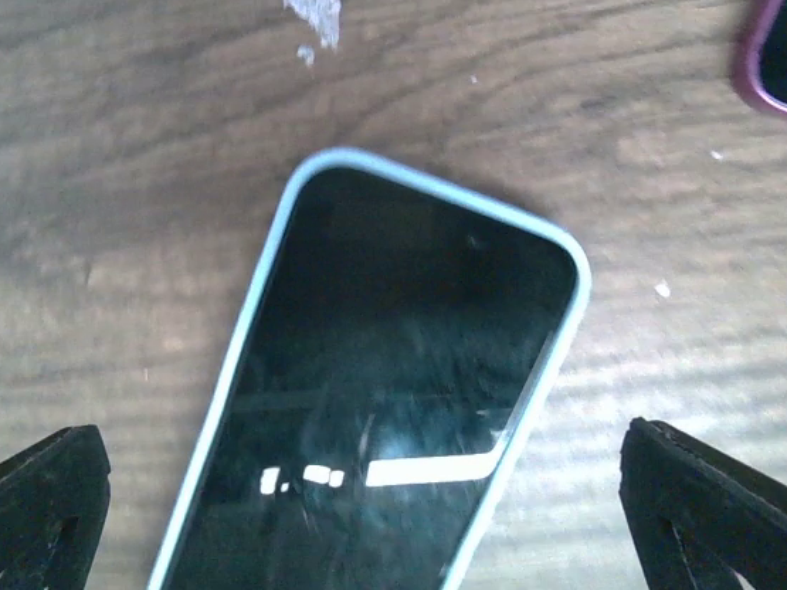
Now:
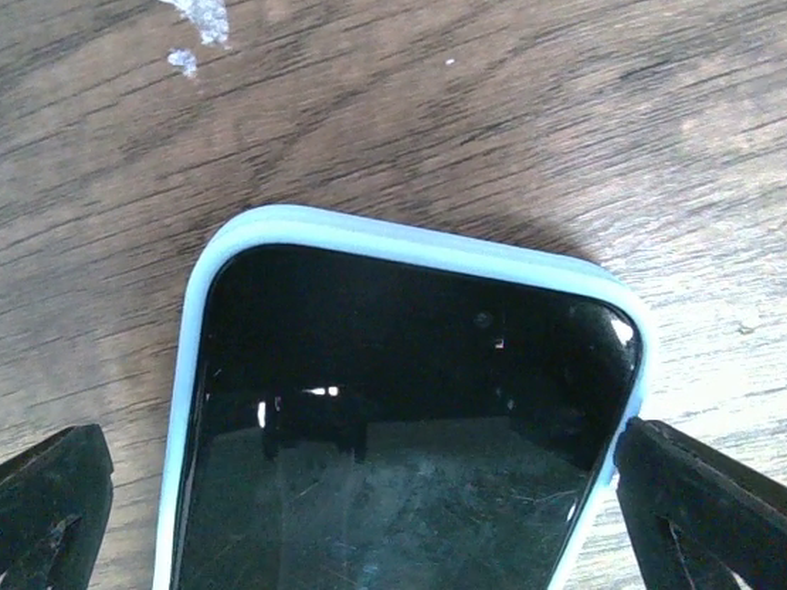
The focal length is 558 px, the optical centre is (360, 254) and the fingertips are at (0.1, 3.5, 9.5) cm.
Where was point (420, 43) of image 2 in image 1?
[457, 65]
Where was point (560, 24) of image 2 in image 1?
[546, 67]
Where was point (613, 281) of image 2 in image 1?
[564, 230]
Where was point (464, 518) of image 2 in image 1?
[442, 399]
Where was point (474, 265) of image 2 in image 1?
[473, 205]
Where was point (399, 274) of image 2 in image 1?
[426, 199]
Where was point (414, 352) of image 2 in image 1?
[428, 256]
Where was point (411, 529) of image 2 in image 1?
[406, 399]
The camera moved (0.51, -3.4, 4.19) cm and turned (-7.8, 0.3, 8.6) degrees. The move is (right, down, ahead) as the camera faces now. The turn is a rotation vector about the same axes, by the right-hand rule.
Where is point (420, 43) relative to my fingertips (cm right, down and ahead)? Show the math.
Match in image 1: (457, 65)
Lens distortion: small
Corrected for the turn = (457, 65) rotated by (7.8, -0.3, -8.6) degrees = (423, -37)
Parallax in y = -37 − 43 = -80 px
Pixels from centre = -37 − 254 = -291 px
Depth = (focal length × move down − pixels from centre × move ahead) ÷ parallax = (558 × (-3.4) − (-291) × 4.19) ÷ (-80) = (-1897.2 − (-1219.29)) ÷ (-80) = -677.91 ÷ (-80) = 8.5 cm
Right of the camera = (x − centre x) × depth ÷ focal length = (420 − 360) × 8.5 ÷ 558 = 0.9 cm
Down from the camera = (y − centre y) × depth ÷ focal length = (43 − 254) × 8.5 ÷ 558 = -3.2 cm
From the fingertips = (right, down, depth) − fingertips = (0.9, -3.2, 8.5) − (0.1, 3.5, 9.5) = (0.8, -6.7, -1.0) cm
Between the fingers? no
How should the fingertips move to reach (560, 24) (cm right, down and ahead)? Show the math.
Match in image 1: (546, 67)
Lens distortion: small
Corrected for the turn = (546, 67) rotated by (7.8, -0.3, -8.6) degrees = (516, -49)
Parallax in y = -49 − 24 = -73 px
Pixels from centre = -49 − 254 = -303 px
Depth = (focal length × move down − pixels from centre × move ahead) ÷ parallax = (558 × (-3.4) − (-303) × 4.19) ÷ (-73) = (-1897.2 − (-1269.57)) ÷ (-73) = -627.63 ÷ (-73) = 8.6 cm
Right of the camera = (x − centre x) × depth ÷ focal length = (560 − 360) × 8.6 ÷ 558 = 3.1 cm
Down from the camera = (y − centre y) × depth ÷ focal length = (24 − 254) × 8.6 ÷ 558 = -3.5 cm
From the fingertips = (right, down, depth) − fingertips = (3.1, -3.5, 8.6) − (0.1, 3.5, 9.5) = (3.0, -7.0, -0.9) cm
Between the fingers? no
